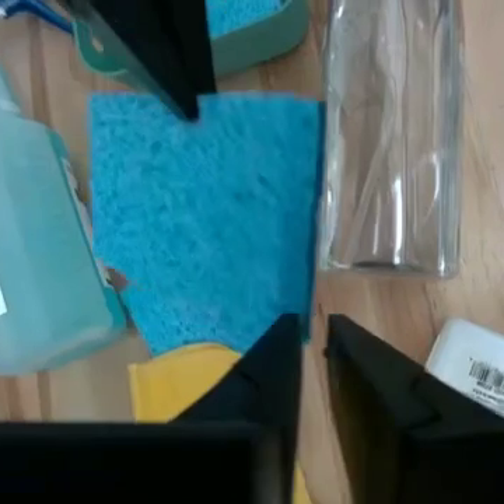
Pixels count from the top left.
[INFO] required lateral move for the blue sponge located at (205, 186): left
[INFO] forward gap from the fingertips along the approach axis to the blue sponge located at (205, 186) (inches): 1.0
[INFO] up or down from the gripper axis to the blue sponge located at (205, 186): up
